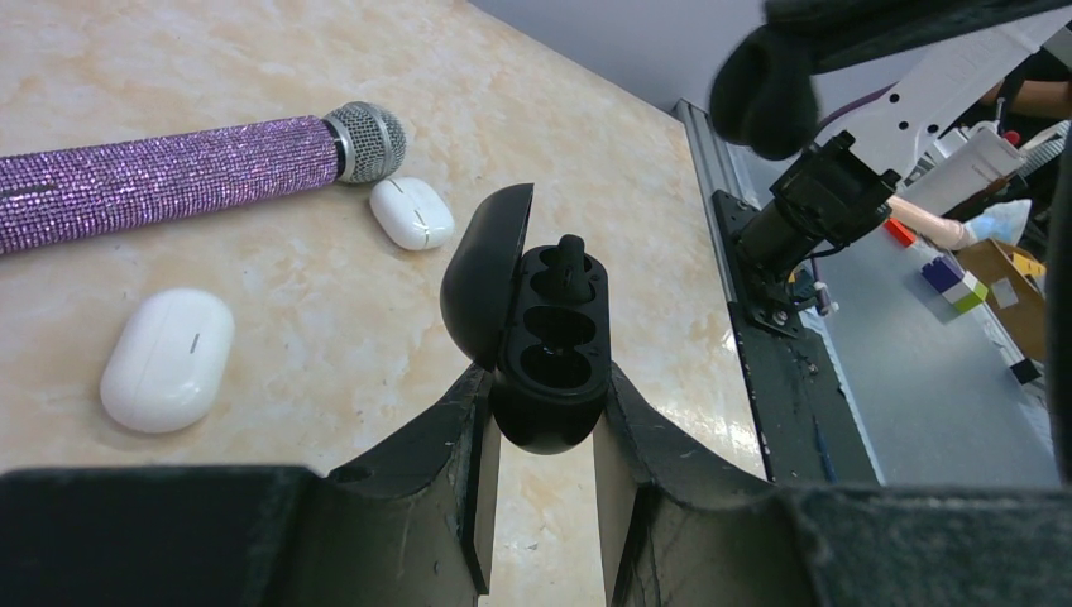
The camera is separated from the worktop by 0.289 m.
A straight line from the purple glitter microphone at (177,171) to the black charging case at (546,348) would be 0.239 m long.
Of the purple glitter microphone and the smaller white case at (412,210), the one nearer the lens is the purple glitter microphone.
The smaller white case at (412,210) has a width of 0.055 m.
